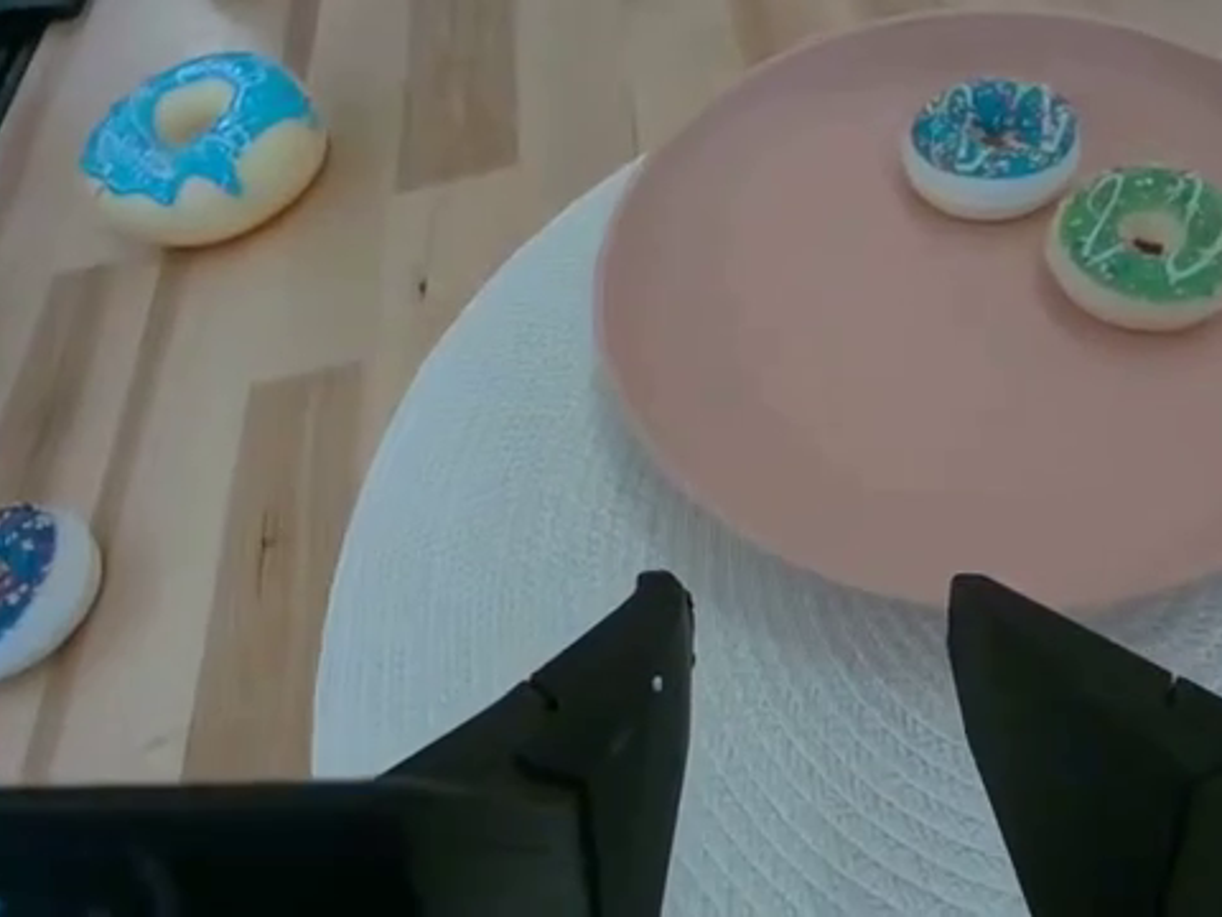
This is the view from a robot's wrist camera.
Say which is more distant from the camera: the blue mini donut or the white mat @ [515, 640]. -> The blue mini donut
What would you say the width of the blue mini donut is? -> 48 mm
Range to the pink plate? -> 215 mm
